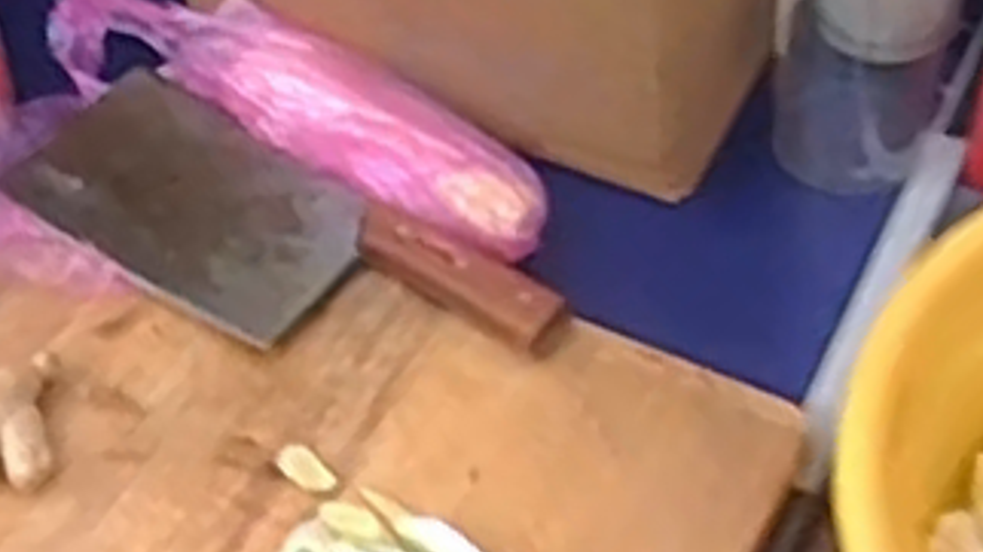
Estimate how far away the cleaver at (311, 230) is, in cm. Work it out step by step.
Endpoints: (82, 105), (529, 348)
Real span ≈ 25.6 cm
Span in pixels = √((529 − 82)² + (348 − 105)²) = 509 px
Focal length ≈ 1720 px
Distance = focal length × real span ÷ span in pixels = 1720 × 25.6 ÷ 509 = 86.5 cm
